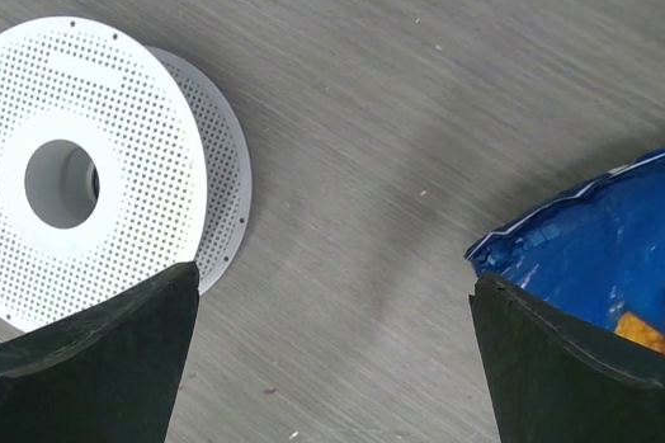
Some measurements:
gripper pushed 4 in where it points... still short of the blue chip bag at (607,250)? Write 1 for yes and 0 for no.
0

Which direction and how far sideways to align the fingertips with the spool at (79,136)?
6.1 in to the left.

From the wrist camera view, is the blue chip bag on the gripper's left side? Write 1 for yes and 0 for no.
0

How far in front of the tool tip does the spool at (79,136) sit along the approach axis, ignoring sideways offset?
Looks like 5.7 in.

